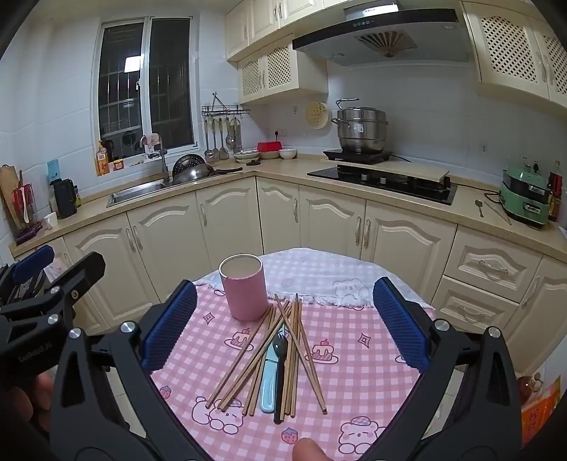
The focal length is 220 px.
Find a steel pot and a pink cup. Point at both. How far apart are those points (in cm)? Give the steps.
Steel pot: at (361, 127), depth ≈ 100.5 cm
Pink cup: at (243, 279), depth ≈ 35.2 cm
Difference across the image ≈ 72.8 cm
Depth difference = 100.5 - 35.2 = 65.3 cm
Straight-line distance = √(difference across the image² + depth difference²) = √(72.8² + 65.3²) = 97.8 cm
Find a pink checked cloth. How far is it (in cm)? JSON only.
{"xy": [365, 378], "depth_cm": 25.3}
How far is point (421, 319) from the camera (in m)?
0.071
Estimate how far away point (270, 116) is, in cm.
197.6
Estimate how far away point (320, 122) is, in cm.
155.9
